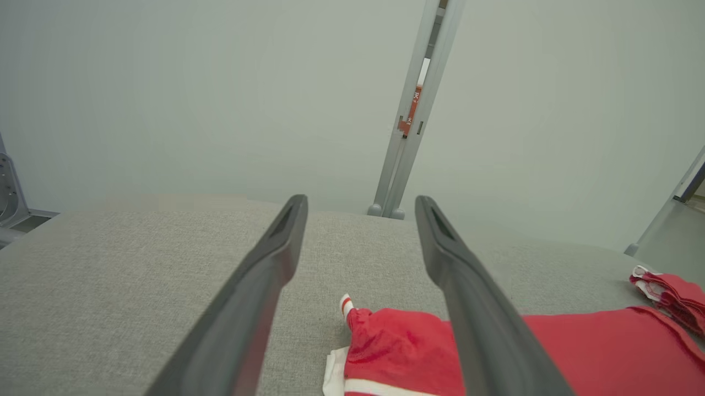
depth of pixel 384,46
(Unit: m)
0.624 metres
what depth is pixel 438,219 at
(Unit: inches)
3.6 inches
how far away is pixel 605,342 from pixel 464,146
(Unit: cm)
54.3 centimetres
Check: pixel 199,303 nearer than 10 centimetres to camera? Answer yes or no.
no
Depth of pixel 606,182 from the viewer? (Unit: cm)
82.8 centimetres
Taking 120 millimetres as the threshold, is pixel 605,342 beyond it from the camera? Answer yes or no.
yes
